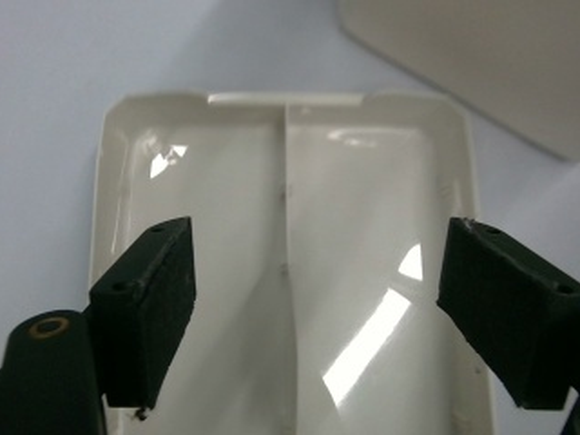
Say the depth of the spot at column 517, row 189. Use inches.
8.3 inches
Tell me the distance from the viewpoint to the spot at column 64, row 17. Use inches.
8.5 inches
please estimate depth for the tray at column 290, row 225
Use inches.
8.1 inches
